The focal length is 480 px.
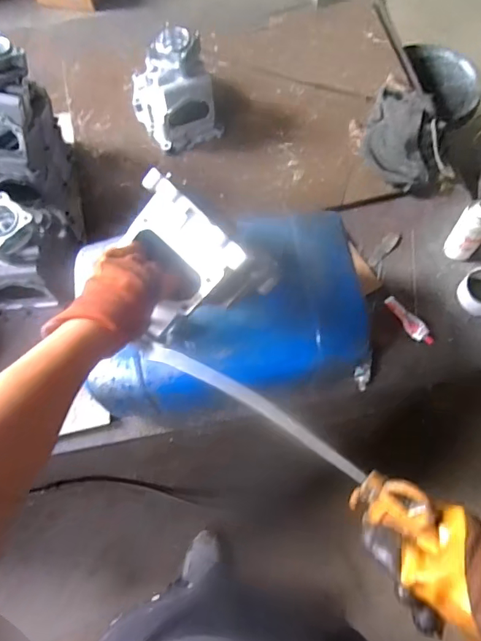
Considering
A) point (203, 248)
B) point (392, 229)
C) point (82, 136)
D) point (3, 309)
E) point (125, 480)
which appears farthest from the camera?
point (125, 480)

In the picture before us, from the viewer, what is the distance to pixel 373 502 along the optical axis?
36.8 centimetres

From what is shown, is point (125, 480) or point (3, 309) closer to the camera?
point (3, 309)

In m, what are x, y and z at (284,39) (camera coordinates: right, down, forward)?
(0.114, -0.720, 1.247)

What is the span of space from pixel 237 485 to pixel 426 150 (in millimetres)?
936

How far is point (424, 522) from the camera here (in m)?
0.352

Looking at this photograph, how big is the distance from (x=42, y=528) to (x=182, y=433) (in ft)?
1.387

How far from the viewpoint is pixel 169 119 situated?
107.5cm

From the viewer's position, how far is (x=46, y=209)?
3.176 feet

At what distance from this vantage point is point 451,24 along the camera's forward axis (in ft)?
6.514

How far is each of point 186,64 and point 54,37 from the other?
0.579 meters

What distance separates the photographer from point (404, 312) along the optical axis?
0.966 metres

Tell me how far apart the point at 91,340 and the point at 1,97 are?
650 millimetres

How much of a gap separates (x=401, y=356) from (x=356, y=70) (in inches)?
28.89

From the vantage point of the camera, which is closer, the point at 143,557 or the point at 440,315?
the point at 440,315

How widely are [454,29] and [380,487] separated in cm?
222.3

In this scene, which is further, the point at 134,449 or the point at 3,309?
the point at 134,449

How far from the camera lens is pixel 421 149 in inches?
41.37

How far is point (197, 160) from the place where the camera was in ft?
3.689

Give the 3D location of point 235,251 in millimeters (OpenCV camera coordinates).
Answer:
(-5, -76, 529)

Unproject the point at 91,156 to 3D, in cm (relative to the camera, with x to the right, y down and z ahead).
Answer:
(-35.2, -38.7, 114.1)

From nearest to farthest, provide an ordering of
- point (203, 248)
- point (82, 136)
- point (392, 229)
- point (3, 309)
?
point (203, 248) → point (3, 309) → point (392, 229) → point (82, 136)

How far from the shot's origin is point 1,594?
44.14 inches
